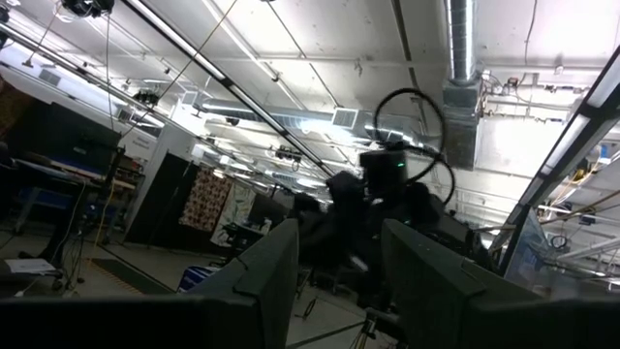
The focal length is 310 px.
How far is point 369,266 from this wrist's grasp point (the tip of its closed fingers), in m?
0.246

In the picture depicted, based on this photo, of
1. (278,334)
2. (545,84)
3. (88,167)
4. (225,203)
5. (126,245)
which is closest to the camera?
(278,334)

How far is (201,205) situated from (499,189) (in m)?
4.664

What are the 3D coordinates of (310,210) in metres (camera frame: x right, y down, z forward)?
(-0.003, 0.047, 0.444)

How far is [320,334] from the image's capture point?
3.863 meters

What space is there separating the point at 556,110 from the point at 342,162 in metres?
3.056

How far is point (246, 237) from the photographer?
4.356 metres

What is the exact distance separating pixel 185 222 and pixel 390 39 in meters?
4.285

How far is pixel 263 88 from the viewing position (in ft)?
13.605

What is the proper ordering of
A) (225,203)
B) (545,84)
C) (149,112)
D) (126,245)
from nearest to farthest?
(545,84) → (126,245) → (149,112) → (225,203)

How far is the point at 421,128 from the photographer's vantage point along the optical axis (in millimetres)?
3676

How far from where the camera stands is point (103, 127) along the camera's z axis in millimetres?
2854

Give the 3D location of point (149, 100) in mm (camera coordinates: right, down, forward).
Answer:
(-2642, -1249, 5048)

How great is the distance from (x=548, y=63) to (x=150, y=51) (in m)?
4.222

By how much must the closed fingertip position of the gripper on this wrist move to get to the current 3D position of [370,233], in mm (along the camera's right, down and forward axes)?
(66, 54, 304)

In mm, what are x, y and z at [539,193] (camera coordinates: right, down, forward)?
(2061, 144, 2832)

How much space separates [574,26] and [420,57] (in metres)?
1.045

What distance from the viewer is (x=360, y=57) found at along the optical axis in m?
2.999

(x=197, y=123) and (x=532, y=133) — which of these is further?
(x=197, y=123)

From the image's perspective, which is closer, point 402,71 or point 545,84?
point 545,84

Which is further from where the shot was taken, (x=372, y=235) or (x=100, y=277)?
(x=100, y=277)

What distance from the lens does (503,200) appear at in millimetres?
4543

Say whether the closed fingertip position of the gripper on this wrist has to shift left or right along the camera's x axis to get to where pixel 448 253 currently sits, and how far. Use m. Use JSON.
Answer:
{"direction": "right", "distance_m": 0.023}

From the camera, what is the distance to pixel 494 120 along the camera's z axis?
3090 mm

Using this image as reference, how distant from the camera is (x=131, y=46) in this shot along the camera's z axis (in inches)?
155.46

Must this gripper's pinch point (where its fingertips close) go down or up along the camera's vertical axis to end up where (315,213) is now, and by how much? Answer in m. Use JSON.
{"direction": "down", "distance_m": 0.030}

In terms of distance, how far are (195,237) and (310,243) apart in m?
5.454
